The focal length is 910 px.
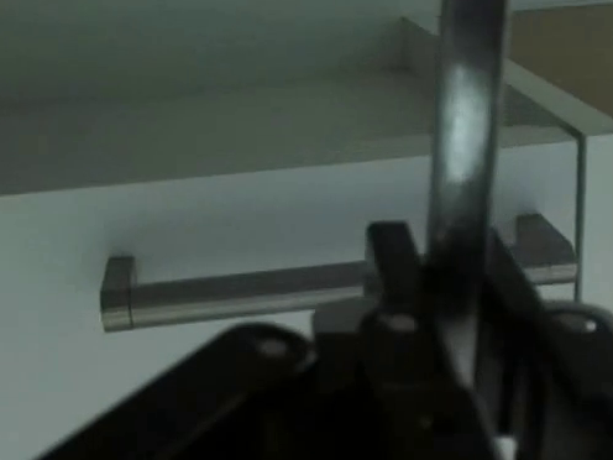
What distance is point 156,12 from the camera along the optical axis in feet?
2.04

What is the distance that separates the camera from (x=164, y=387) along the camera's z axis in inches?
4.37

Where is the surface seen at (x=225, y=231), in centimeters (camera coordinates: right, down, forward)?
(-3.1, 0.0, 33.9)

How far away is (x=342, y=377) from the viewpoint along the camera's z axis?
124 millimetres

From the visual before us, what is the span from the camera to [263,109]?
0.56 meters

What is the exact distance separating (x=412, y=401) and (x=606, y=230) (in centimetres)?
28.2

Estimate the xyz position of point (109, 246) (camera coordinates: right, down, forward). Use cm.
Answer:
(-7.4, 0.6, 33.7)

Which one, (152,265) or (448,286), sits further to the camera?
(152,265)

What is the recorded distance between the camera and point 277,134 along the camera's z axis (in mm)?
492

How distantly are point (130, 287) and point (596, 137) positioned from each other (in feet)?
0.60

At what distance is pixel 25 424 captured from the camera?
362 mm

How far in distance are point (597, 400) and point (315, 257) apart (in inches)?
9.58

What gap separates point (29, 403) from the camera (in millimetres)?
359

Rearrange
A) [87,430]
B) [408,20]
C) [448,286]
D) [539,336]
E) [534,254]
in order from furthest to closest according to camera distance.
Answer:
[408,20] → [534,254] → [448,286] → [539,336] → [87,430]

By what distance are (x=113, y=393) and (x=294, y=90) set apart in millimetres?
311

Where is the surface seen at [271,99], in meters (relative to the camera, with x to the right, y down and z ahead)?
(-0.024, -0.087, 0.597)

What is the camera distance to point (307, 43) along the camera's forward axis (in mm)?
643

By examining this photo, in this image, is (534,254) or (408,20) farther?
(408,20)

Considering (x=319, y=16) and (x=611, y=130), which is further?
(x=319, y=16)

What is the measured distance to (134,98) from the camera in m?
0.64

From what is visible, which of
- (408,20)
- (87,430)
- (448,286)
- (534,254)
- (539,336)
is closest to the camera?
(87,430)

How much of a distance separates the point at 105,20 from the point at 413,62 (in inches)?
8.53
